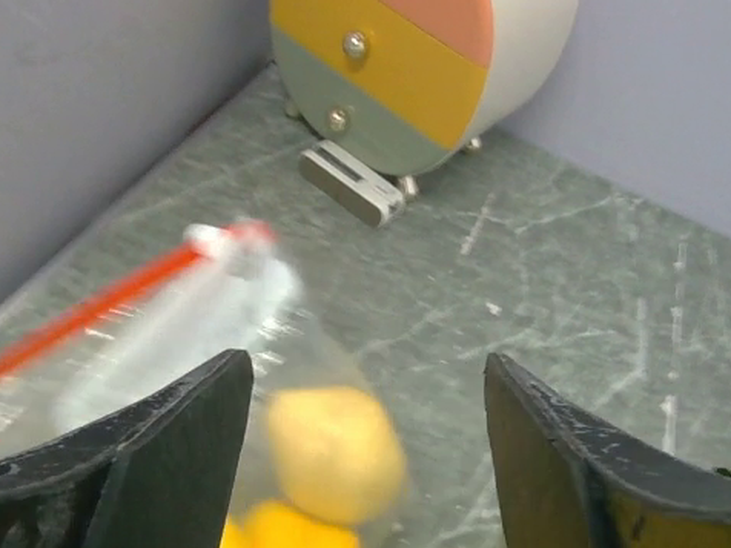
**Depth estimate for the surface at (697, 324), please. [mm] Number only.**
592

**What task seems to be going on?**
Handling a clear bag of yellow items

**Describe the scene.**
A clear plastic bag with a red strip along its edge and yellow items inside lies on a scuffed grey-green surface. Behind it stands a rounded object with a striped face and shiny metal knobs, next to plain grey walls. Two dark gripper fingers reach in from the bottom of the view.

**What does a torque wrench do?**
It tightens a bolt or nut to a chosen torque.

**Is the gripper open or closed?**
The gripper is open.

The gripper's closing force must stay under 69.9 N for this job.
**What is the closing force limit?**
The closing force limit is 69.9 N.

